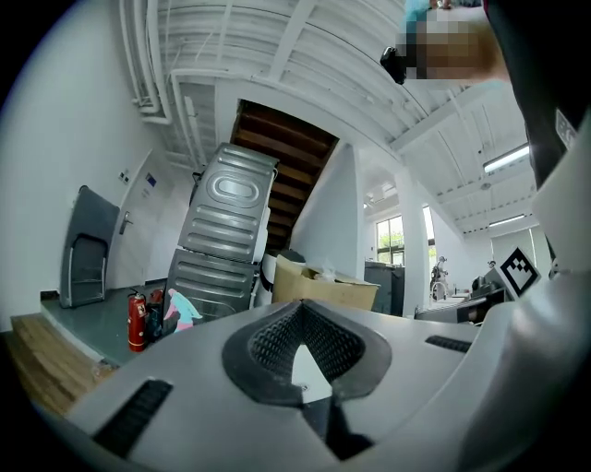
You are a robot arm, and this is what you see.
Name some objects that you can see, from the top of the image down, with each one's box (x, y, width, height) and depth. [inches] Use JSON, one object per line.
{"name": "wooden staircase", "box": [232, 100, 106, 150], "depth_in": 66.0}
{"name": "gray metal washing machine", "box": [167, 144, 111, 179], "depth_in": 30.9}
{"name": "cardboard box", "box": [272, 255, 106, 56], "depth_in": 28.7}
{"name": "dark gray cabinet", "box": [365, 262, 39, 54], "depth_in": 51.1}

